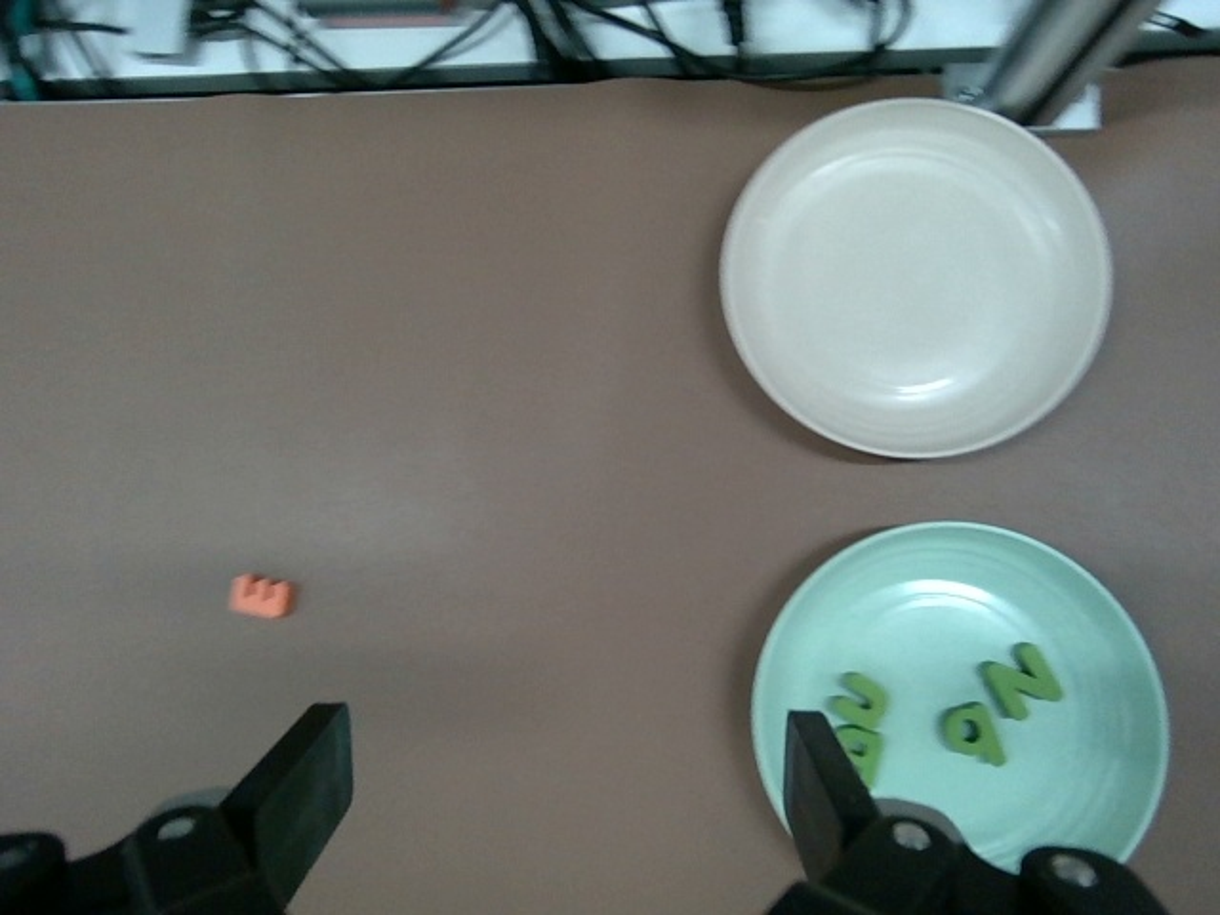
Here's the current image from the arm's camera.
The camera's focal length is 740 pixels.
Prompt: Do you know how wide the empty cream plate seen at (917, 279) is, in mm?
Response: 204

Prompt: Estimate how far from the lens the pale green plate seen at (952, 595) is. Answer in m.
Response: 0.390

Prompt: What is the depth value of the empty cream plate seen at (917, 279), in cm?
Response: 41.1

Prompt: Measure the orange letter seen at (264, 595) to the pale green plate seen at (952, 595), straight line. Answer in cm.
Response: 38.5

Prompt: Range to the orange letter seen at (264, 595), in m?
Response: 0.427

